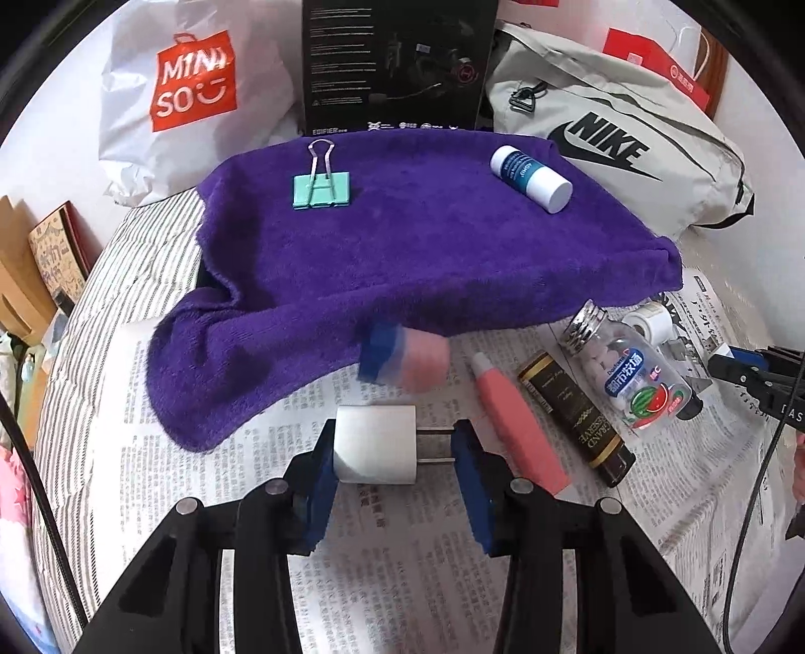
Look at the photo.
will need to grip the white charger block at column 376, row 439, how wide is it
0.028 metres
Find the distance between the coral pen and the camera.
0.125 metres
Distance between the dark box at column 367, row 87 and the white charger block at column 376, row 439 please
0.354 metres
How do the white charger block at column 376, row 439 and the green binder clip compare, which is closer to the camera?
The white charger block
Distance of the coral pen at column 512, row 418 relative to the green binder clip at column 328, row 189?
0.197 metres
